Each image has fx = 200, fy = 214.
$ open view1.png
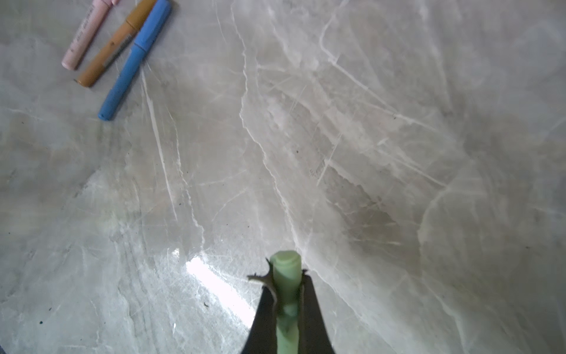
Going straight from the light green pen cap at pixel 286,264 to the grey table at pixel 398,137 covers 6.2 inches.
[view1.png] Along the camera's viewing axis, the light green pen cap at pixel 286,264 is 3.4 inches out.
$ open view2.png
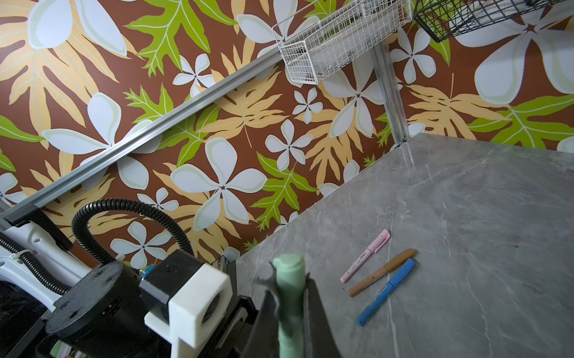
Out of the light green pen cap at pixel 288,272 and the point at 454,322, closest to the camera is the light green pen cap at pixel 288,272.
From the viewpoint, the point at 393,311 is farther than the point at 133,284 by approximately 5.4 inches.
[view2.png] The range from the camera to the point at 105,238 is 21.5 inches.
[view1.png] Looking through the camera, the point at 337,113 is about 7.5 inches away.
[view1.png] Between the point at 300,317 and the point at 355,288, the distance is 4.9 inches.
